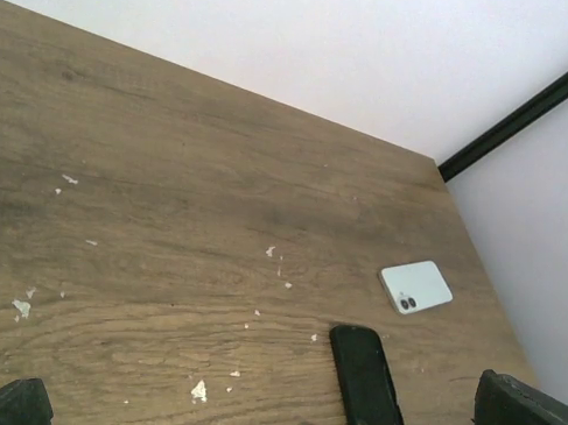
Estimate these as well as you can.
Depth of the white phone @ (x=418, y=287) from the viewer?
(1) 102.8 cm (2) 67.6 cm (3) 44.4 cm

2

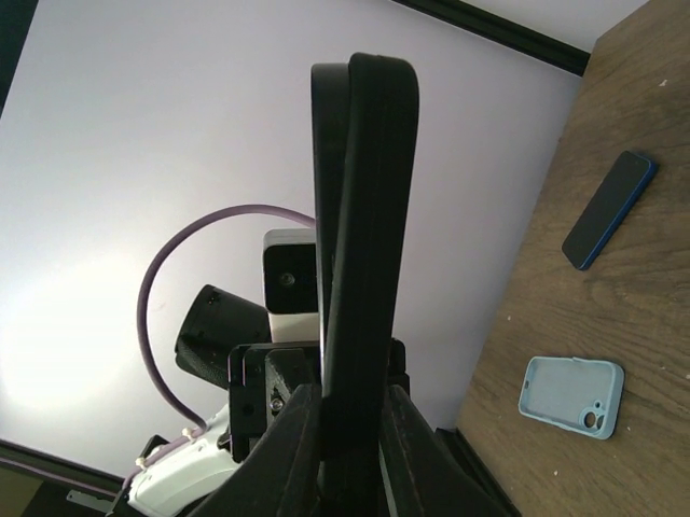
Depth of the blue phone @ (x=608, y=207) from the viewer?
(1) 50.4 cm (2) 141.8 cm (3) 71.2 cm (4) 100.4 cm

1

